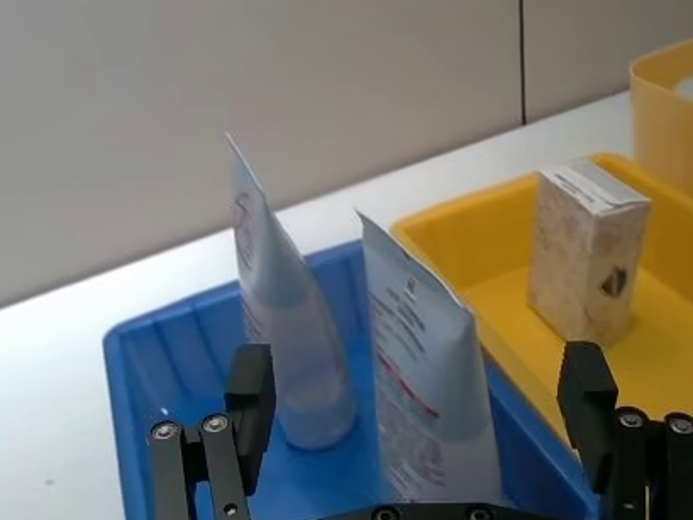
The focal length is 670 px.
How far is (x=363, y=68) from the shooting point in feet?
1.93

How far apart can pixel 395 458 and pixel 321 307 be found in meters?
0.09

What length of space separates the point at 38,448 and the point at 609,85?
0.65 metres

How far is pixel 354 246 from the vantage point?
0.41 m

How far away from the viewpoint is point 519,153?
0.65 metres

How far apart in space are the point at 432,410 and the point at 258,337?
0.420 feet

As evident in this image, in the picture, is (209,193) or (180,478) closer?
(180,478)

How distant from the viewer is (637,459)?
0.13 metres

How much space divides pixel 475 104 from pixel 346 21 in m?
0.17

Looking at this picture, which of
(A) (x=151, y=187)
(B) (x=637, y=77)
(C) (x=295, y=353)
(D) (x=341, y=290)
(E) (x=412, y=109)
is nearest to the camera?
(C) (x=295, y=353)

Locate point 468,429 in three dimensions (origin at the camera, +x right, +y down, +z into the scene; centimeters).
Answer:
(4.2, 5.8, 22.5)

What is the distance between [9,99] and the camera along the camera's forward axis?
46.7 cm

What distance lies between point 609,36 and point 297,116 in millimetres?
357

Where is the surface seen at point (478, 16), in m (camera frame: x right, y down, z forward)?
(0.123, -0.226, 0.619)

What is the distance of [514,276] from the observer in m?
0.48

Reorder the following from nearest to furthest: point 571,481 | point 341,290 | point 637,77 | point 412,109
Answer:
point 571,481 → point 341,290 → point 637,77 → point 412,109

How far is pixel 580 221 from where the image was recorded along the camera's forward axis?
1.194ft

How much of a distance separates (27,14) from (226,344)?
25.2cm

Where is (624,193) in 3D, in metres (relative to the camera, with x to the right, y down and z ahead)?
(0.154, -0.037, 0.360)

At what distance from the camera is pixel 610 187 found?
368 millimetres

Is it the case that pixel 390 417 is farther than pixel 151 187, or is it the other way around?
pixel 151 187

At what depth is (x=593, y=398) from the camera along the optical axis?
0.14 metres
